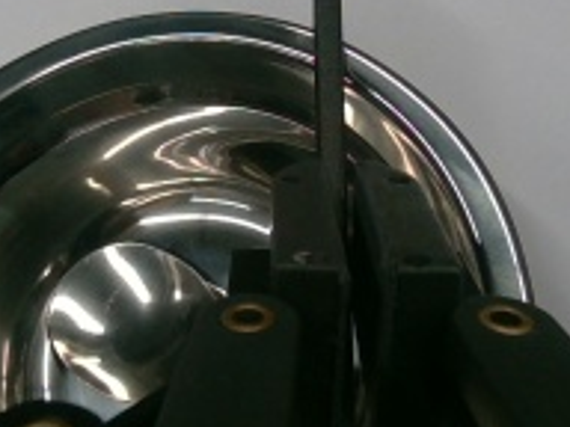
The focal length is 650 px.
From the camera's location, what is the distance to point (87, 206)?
160mm

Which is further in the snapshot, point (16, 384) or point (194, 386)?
point (16, 384)

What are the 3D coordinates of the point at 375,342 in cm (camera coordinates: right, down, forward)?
(1.1, 1.5, 7.9)

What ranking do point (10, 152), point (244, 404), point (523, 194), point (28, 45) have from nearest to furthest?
1. point (244, 404)
2. point (10, 152)
3. point (523, 194)
4. point (28, 45)

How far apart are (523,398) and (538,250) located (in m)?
0.12

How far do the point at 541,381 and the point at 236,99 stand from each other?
0.343 ft

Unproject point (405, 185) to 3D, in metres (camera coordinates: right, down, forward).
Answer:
(0.017, -0.004, 0.093)

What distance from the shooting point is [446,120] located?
129 mm

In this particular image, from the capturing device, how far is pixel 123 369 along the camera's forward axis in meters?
0.15

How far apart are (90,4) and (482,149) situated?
139 millimetres

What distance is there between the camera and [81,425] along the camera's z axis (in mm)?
60

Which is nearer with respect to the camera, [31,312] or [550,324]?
[550,324]

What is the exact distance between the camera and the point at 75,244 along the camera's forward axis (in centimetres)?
16.1

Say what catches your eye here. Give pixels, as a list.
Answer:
- stick (325, 16)

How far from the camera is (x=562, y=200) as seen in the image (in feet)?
0.57

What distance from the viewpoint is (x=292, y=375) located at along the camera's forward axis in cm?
6.3

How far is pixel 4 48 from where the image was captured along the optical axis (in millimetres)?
213
